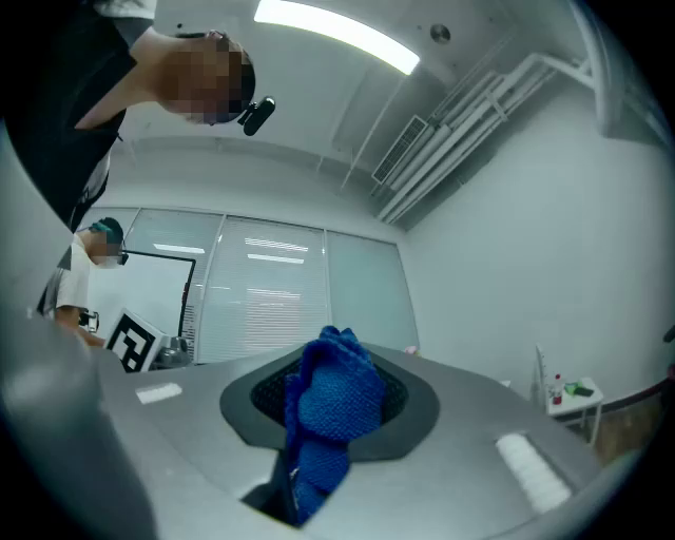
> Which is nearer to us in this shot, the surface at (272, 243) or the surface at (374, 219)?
surface at (272, 243)
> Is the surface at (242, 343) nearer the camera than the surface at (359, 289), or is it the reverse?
surface at (242, 343)
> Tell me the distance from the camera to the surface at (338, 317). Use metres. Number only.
1.42
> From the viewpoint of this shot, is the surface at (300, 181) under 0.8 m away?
no
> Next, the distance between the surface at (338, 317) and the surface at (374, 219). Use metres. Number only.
1.48
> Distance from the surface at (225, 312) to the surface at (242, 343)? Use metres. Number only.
0.27
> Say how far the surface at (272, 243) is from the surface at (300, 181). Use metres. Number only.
1.00
